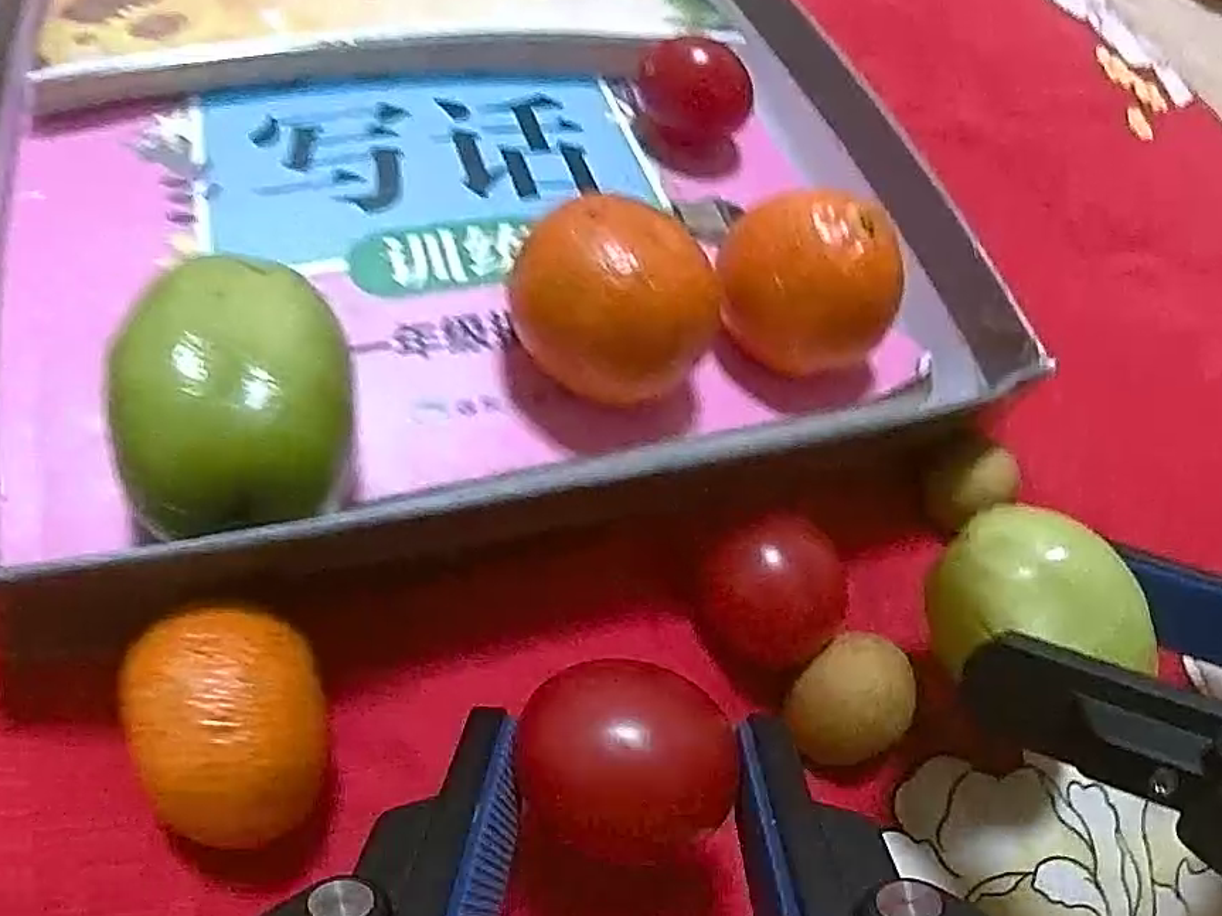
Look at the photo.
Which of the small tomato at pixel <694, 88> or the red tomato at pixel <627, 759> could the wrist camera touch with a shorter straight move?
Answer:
the red tomato
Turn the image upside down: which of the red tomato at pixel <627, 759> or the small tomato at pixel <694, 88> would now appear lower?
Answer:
the small tomato
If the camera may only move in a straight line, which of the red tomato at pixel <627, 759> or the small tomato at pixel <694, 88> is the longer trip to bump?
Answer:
the small tomato
